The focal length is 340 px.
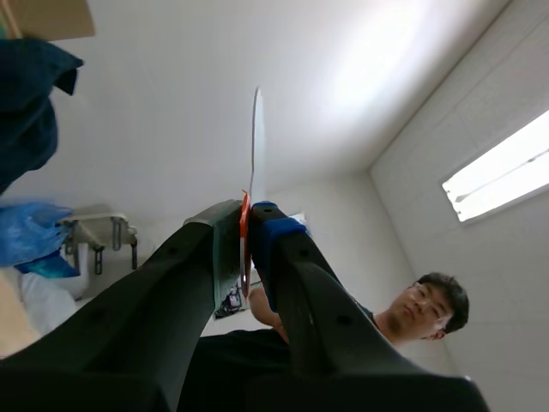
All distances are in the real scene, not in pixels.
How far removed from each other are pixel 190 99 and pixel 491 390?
2.360m

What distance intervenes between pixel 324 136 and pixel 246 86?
709 millimetres

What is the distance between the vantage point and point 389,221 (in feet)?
8.591

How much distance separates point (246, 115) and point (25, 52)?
3.774 ft

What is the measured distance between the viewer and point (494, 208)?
1637 millimetres

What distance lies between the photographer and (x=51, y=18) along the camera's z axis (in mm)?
476

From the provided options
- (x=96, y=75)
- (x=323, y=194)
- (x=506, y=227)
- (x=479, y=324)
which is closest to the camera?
(x=96, y=75)

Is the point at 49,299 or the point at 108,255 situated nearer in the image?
the point at 49,299

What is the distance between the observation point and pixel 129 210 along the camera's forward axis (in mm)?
2100

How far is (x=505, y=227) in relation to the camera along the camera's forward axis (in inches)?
63.70

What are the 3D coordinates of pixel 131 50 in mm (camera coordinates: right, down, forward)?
(-480, -499, 1077)

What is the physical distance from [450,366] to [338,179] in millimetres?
1548

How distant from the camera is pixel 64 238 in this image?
1.783 m

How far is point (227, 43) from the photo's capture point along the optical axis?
1164 millimetres

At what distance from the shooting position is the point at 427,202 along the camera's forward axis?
212.3cm

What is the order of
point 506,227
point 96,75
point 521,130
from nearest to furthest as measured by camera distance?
point 96,75 < point 521,130 < point 506,227

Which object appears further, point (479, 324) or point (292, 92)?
point (479, 324)

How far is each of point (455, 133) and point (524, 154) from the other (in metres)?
0.395

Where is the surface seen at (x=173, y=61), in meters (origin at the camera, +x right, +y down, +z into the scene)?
(-0.372, -0.500, 1.168)

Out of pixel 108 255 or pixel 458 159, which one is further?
pixel 108 255

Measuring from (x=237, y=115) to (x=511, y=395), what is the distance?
2.135m

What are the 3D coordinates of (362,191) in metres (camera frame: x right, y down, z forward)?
(0.655, -0.097, 2.668)

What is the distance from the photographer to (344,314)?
0.068 meters
